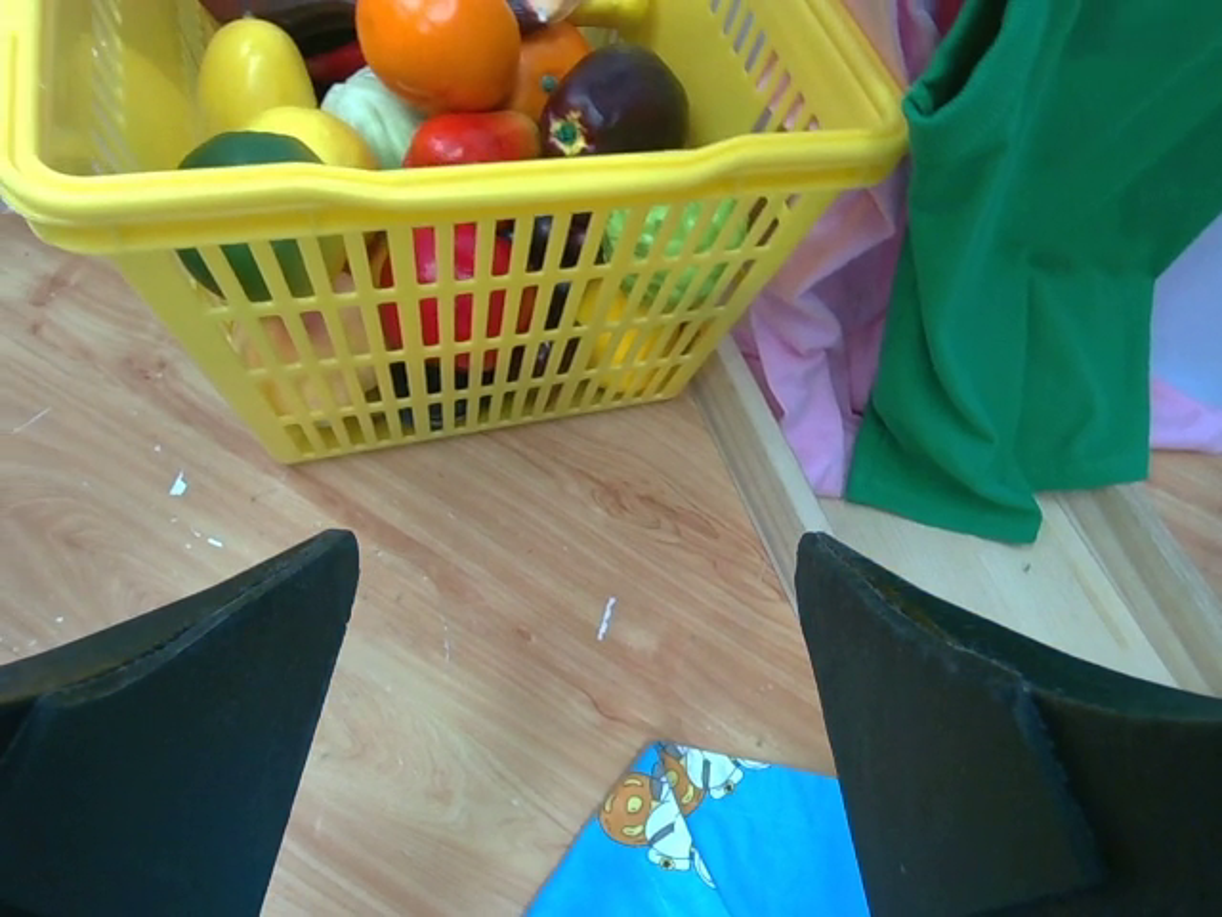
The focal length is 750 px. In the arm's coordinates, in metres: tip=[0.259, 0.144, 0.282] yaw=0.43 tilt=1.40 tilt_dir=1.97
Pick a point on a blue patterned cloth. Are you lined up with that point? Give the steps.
Blue patterned cloth: pixel (701, 831)
Going straight down, the gripper lands at: (492, 755)
Gap right in the picture ≈ 0.109 m
Gap up in the picture ≈ -0.034 m
Picture right, in the arm's axes = (cos(yaw), sin(yaw)) = (cos(0.43), sin(0.43)) = (0.909, 0.417)
Picture up, in the arm's axes = (-sin(yaw), cos(yaw)) = (-0.417, 0.909)
Move = gap right × picture right + gap up × picture up = 0.109 × (0.909, 0.417) + (-0.034) × (-0.417, 0.909) = (0.113, 0.015) m
New position = tip + move = (0.259, 0.144) + (0.113, 0.015) = (0.372, 0.159) m
Distance to move = √(0.113² + 0.015²) = 0.114 m
Lined up (within 0.02 m)? 0.114 ≥ 0.02, so no
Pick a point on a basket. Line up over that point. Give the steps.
Basket: pixel (604, 329)
Going straight down, the gripper lands at: (492, 755)
Gap right in the picture ≈ 0.036 m
Gap up in the picture ≈ 0.186 m
Picture right, in the arm's axes = (cos(yaw), sin(yaw)) = (cos(0.43), sin(0.43)) = (0.909, 0.417)
Picture up, in the arm's axes = (-sin(yaw), cos(yaw)) = (-0.417, 0.909)
Move = gap right × picture right + gap up × picture up = 0.036 × (0.909, 0.417) + 0.186 × (-0.417, 0.909) = (-0.045, 0.184) m
New position = tip + move = (0.259, 0.144) + (-0.045, 0.184) = (0.214, 0.328) m
Distance to move = √((-0.045)² + 0.184²) = 0.189 m
Lined up before moving (within 0.02 m)? 0.189 ≥ 0.02, so no
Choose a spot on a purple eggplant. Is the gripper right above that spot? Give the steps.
Purple eggplant: pixel (621, 104)
Going straight down, the gripper lands at: (492, 755)
Gap right in the picture ≈ 0.033 m
Gap up in the picture ≈ 0.284 m
Picture right, in the arm's axes = (cos(yaw), sin(yaw)) = (cos(0.43), sin(0.43)) = (0.909, 0.417)
Picture up, in the arm's axes = (-sin(yaw), cos(yaw)) = (-0.417, 0.909)
Move = gap right × picture right + gap up × picture up = 0.033 × (0.909, 0.417) + 0.284 × (-0.417, 0.909) = (-0.088, 0.272) m
New position = tip + move = (0.259, 0.144) + (-0.088, 0.272) = (0.171, 0.416) m
Distance to move = √((-0.088)² + 0.272²) = 0.286 m
Lined up (within 0.02 m)? 0.286 ≥ 0.02, so no
